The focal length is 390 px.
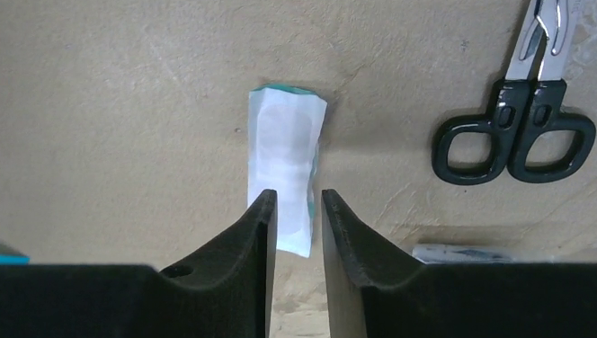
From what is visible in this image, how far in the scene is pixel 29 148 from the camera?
17.5cm

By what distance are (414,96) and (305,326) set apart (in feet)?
0.54

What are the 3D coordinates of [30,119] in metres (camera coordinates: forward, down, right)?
(0.165, -0.021, -0.114)

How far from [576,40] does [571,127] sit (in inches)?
1.30

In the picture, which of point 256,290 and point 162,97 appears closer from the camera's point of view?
point 256,290

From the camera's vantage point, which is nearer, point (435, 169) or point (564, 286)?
point (564, 286)

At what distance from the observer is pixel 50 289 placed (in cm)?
3.4

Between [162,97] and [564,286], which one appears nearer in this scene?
[564,286]

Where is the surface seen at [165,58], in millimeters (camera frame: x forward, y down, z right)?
(147, -42, -50)

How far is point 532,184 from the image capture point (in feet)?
0.57

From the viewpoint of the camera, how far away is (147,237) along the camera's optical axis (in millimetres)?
205

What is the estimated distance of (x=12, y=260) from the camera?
0.22m

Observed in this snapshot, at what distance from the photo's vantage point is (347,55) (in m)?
0.14

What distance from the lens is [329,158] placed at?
17.0cm

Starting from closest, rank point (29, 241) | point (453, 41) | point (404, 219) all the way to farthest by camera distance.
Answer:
point (453, 41) → point (404, 219) → point (29, 241)

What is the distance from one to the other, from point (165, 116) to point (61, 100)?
43 millimetres

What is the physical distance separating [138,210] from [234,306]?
149 mm

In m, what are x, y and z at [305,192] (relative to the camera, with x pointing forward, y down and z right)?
(0.177, 0.011, 0.003)

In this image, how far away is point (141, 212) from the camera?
0.20 m

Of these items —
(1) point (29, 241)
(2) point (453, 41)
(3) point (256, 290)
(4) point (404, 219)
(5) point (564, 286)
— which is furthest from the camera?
(1) point (29, 241)

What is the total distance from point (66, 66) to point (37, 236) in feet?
0.36

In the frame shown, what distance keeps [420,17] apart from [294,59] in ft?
0.15

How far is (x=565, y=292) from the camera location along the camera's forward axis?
33mm
